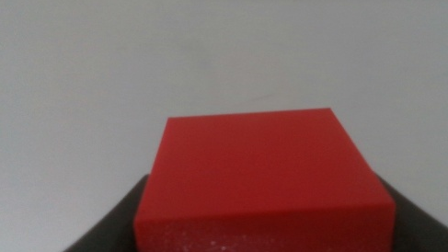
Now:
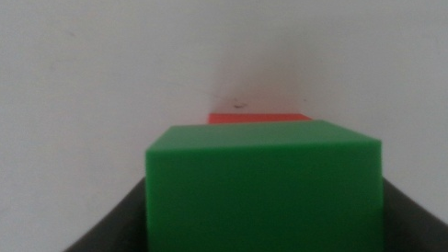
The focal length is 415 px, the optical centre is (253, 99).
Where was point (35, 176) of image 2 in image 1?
[310, 61]
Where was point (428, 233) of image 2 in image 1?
on the gripper
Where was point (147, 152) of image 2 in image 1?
moved
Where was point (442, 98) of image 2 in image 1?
out of view
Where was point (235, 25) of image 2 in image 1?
out of view
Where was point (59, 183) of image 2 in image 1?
[332, 70]
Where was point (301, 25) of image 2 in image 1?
out of view
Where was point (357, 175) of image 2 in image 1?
on the gripper
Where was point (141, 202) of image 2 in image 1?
on the gripper
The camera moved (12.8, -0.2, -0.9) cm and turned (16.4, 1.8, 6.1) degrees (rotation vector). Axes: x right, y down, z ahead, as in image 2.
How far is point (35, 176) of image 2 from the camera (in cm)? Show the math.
Match in image 1: (310, 61)
Lens distortion: small
Without the rotation = (310, 61) rotated by (-16.4, -1.8, -6.1) degrees = (299, 175)
Parallax in x = 299 - 35 = 264 px
Pixels from centre = 299 - 253 = 46 px
Depth = (focal length · move right - pixels from centre · move ahead) / parallax = (415 · 12.8 - 46 · (-0.9)) / 264 = (5312 - (-41.4)) / 264 = 5353.4 / 264 = 20.3 cm
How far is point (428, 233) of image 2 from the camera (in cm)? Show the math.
Match in image 1: it moves with the camera, so can't triangulate
Depth ≈ 8.0 cm
